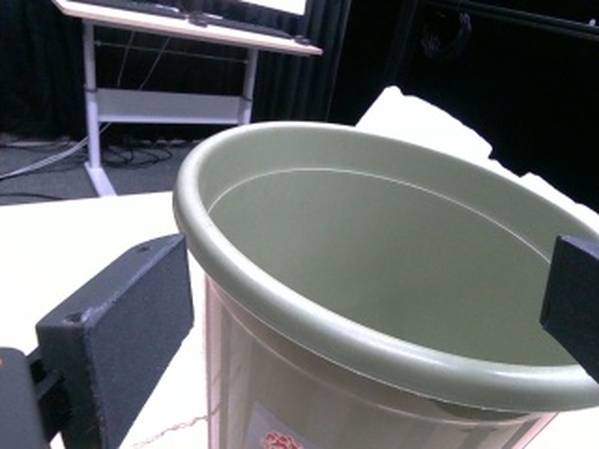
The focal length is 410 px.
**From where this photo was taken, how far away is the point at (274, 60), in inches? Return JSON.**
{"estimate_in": 86.7}

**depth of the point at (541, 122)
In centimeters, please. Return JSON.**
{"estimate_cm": 127.6}

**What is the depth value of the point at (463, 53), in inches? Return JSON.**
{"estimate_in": 58.3}

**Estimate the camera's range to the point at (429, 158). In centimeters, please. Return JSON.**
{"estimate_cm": 28.0}

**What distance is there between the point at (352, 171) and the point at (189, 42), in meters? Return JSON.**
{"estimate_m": 1.959}

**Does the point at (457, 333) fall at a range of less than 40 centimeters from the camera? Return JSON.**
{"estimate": true}

